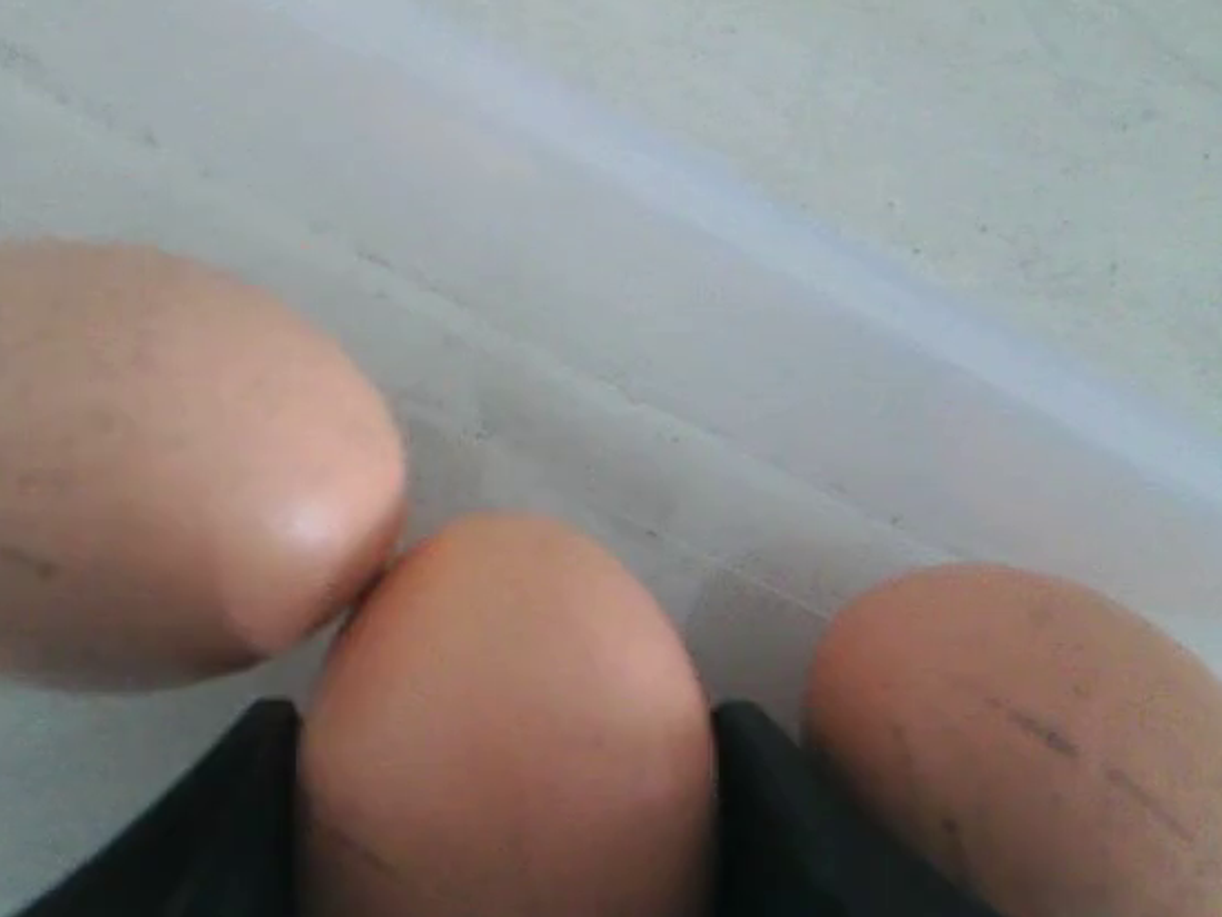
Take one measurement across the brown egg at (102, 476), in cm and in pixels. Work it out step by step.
Physical size ≈ 4.0 cm
Endpoints: (102, 245), (102, 686)
Apparent size = 686 - 245 = 441 px
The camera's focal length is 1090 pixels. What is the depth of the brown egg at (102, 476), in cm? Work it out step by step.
Distance from the camera = focal length * physical size / apparent size = 1090 * 4.0 / 441 = 9.9 cm
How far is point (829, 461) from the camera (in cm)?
14.5
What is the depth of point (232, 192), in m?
0.136
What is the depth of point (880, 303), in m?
0.149
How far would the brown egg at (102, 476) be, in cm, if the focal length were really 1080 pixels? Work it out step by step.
Distance from the camera = focal length * physical size / apparent size = 1080 * 4.0 / 441 = 9.8 cm
